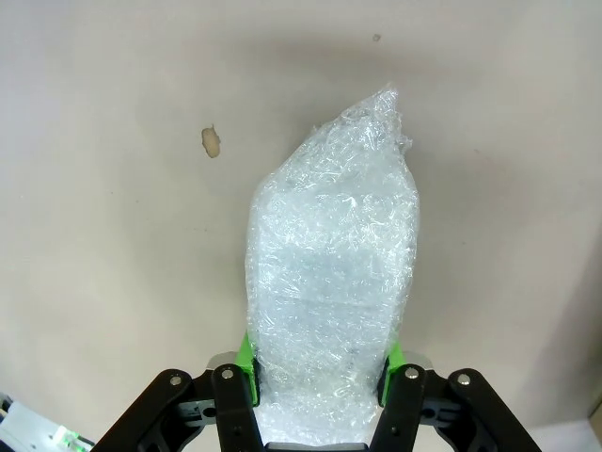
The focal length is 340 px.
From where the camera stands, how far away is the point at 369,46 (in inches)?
5.64

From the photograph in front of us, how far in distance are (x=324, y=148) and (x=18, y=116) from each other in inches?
8.67

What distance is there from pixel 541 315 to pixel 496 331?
0.120 ft

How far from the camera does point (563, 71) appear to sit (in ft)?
0.43

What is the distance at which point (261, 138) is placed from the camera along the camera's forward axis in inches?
6.48

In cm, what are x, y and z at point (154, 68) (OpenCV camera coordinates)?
(-7.7, -8.7, 15.4)

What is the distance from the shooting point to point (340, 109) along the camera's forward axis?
15.6cm

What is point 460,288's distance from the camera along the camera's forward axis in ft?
0.61

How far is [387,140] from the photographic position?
0.324 feet

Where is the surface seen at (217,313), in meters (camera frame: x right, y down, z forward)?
(-0.052, 0.050, 0.206)

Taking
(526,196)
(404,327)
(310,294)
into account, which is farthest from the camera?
(404,327)

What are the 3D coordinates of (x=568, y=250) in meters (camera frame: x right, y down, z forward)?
(0.170, 0.011, 0.170)

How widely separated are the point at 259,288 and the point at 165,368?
177mm

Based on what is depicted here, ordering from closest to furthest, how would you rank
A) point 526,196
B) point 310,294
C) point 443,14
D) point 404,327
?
point 310,294, point 443,14, point 526,196, point 404,327

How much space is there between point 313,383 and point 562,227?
17.2 centimetres

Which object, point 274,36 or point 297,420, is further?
point 274,36

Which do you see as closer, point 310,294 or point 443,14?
point 310,294

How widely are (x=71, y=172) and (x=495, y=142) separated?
24.8 centimetres

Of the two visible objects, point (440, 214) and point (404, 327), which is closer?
point (440, 214)

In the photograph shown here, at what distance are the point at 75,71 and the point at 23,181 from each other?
0.306 feet

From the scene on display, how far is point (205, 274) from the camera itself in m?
0.20

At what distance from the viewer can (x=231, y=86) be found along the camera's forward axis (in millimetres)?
156

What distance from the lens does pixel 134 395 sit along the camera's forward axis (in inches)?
9.91
